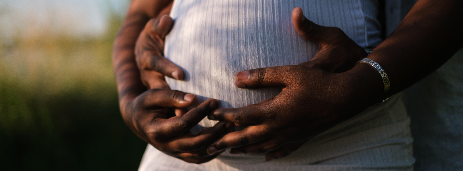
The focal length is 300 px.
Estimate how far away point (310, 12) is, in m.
0.406
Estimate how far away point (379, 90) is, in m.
0.362
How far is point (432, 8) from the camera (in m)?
0.375
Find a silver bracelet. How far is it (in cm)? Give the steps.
Position in the image: (379, 70)
Edge pixels: (365, 58), (390, 88)
Apparent size = sqrt((390 - 365)^2 + (88 - 58)^2) = 39 px
Actual size ≈ 4.6 cm
Depth = focal length * actual size / apparent size = 300 * 4.6 / 39 = 35.4 cm
